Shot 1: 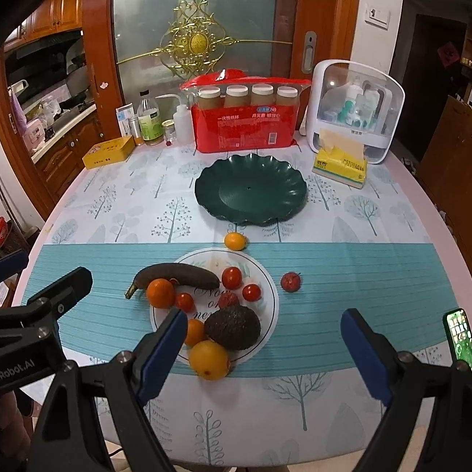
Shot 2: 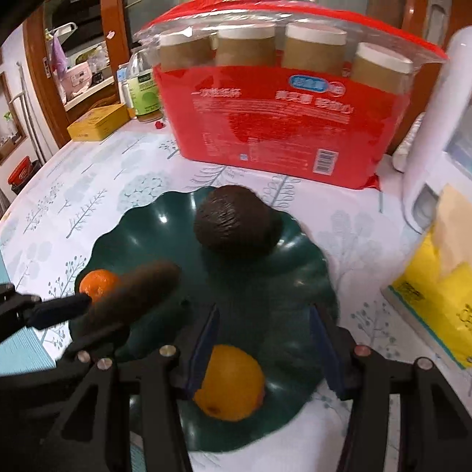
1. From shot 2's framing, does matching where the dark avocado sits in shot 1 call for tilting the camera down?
No
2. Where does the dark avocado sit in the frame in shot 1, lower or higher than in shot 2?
Lower
